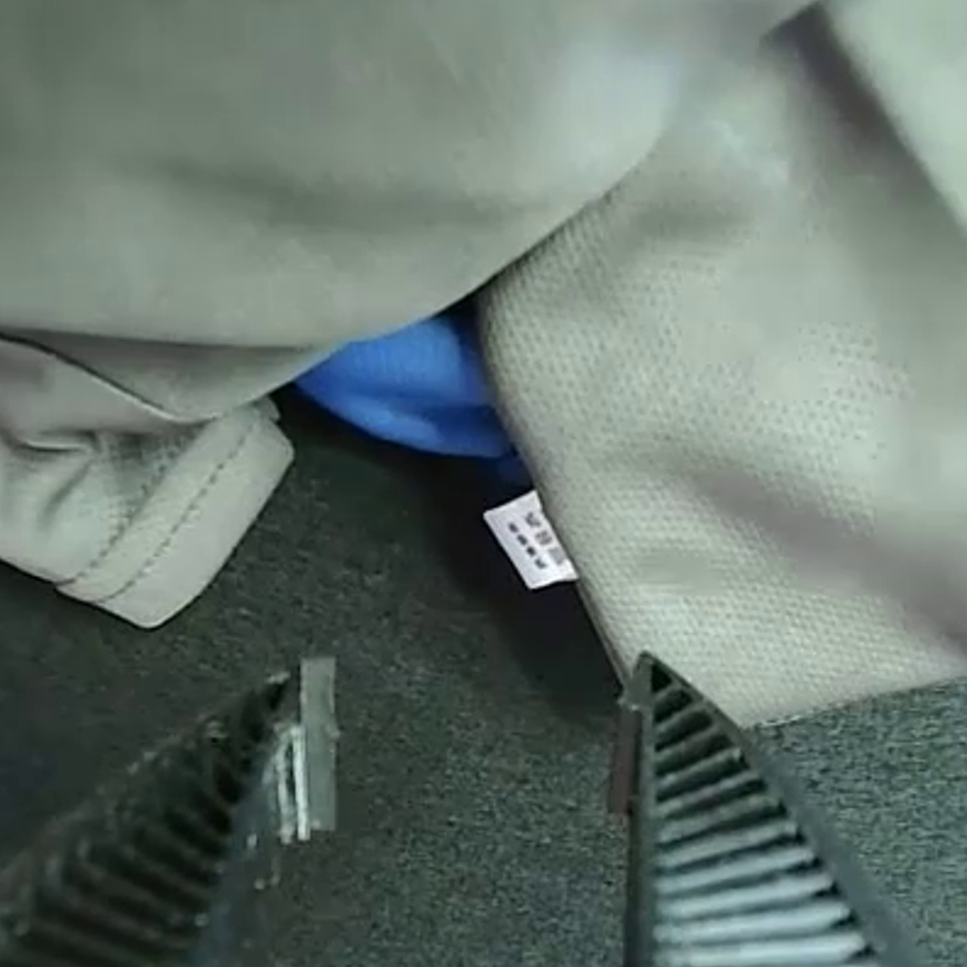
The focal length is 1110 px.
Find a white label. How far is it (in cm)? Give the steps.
Position in the image: (528, 536)
Edge pixels: (508, 503), (549, 584)
Apparent span = √((549 - 508)² + (584 - 503)²) = 91 px
True span ≈ 1.5 cm
Depth = focal length × true span / apparent span = 1110 × 1.5 / 91 = 18.3 cm
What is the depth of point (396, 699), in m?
0.187
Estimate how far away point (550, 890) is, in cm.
19.9
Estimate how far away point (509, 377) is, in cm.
15.1
